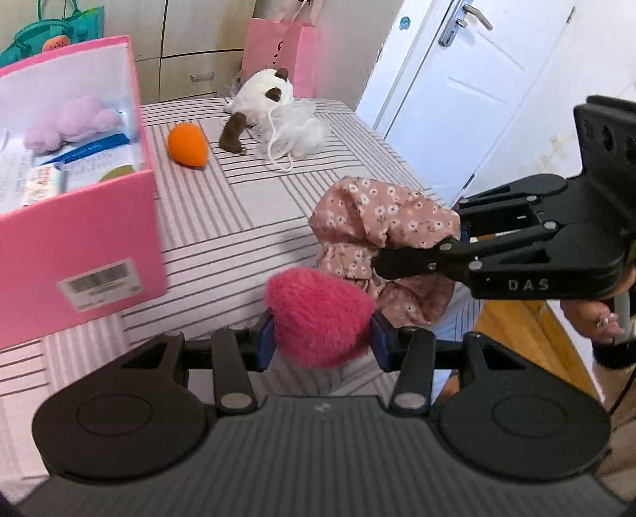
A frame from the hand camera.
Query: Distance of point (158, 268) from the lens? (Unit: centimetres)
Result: 15.9
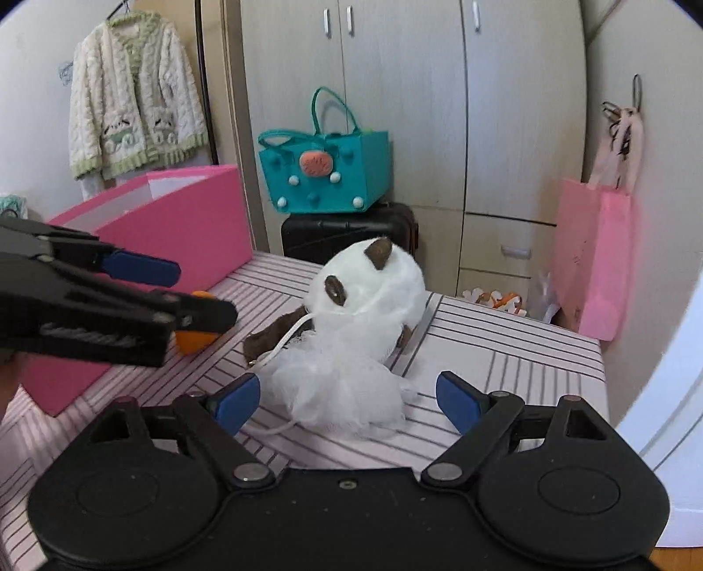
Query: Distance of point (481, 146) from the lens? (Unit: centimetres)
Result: 77.9
